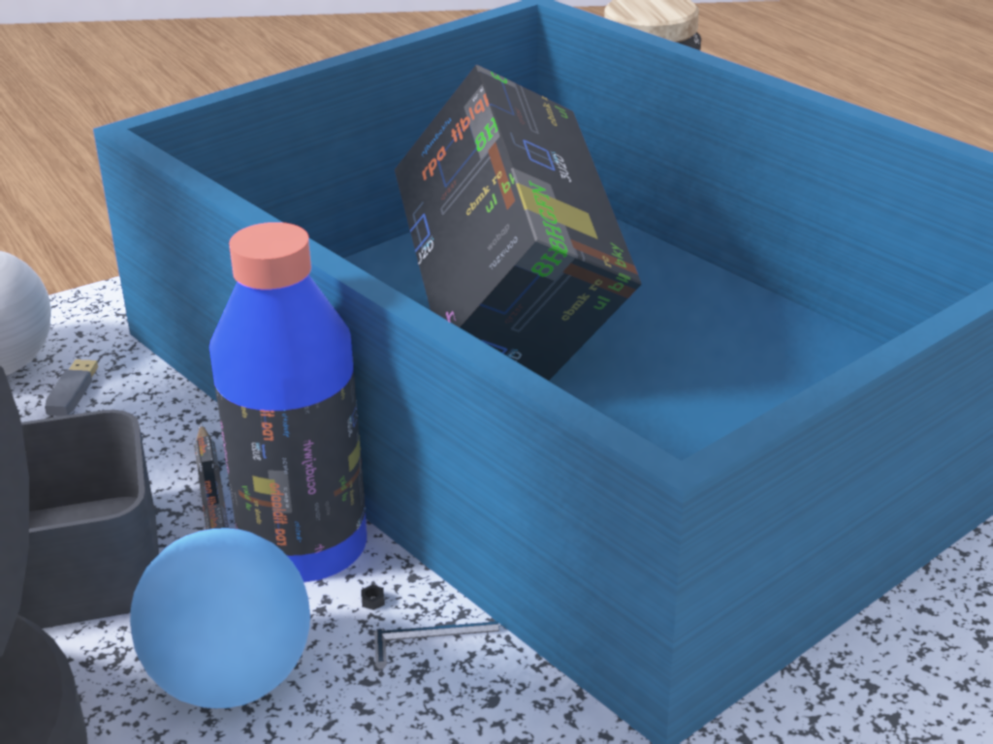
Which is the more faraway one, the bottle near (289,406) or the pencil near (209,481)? The pencil.
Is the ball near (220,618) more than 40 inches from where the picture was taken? No.
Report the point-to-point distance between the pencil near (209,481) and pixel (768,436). 11.0 inches.
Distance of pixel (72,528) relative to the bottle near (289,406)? 3.9 inches.
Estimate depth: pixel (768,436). 19.3 inches.
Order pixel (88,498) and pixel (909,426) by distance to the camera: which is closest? Pixel (909,426).
